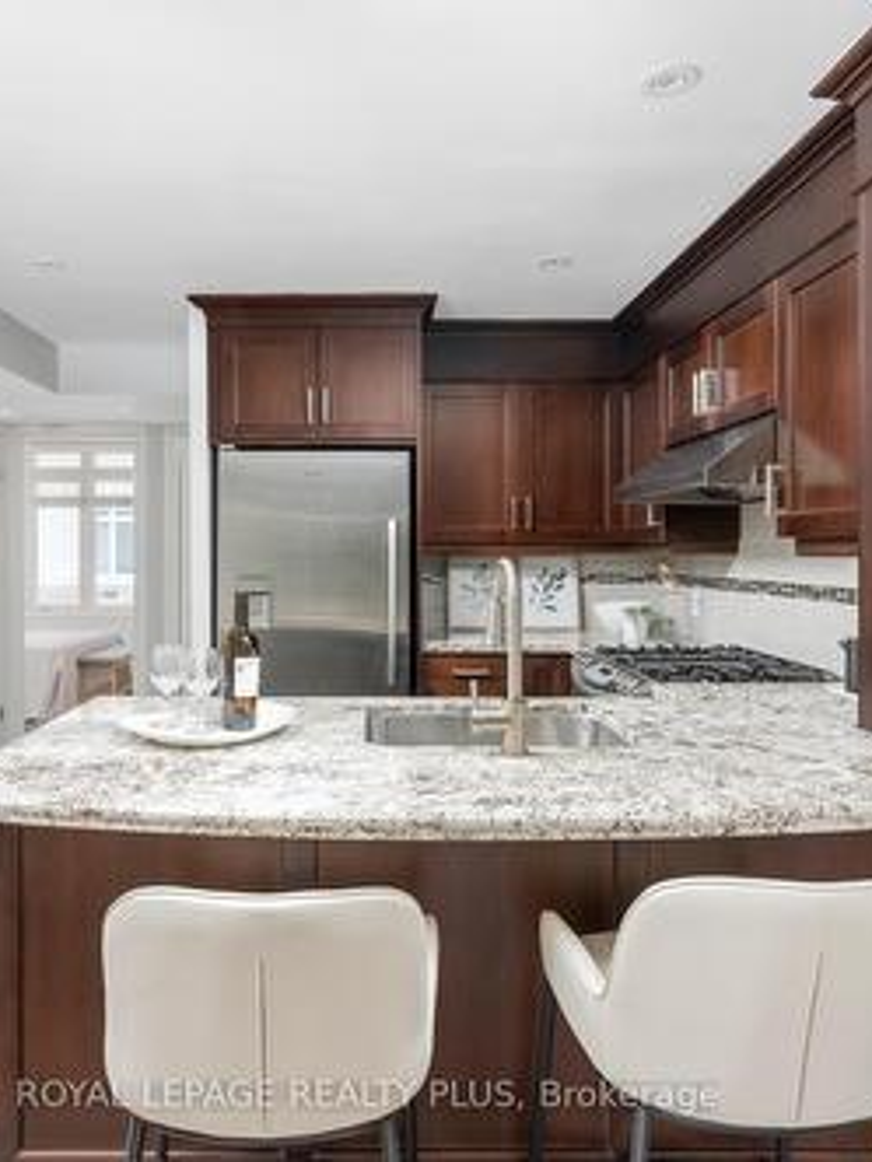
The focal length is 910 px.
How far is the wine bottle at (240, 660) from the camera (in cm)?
198.3
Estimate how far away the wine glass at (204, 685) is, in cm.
215.0
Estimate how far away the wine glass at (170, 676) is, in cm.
213.9
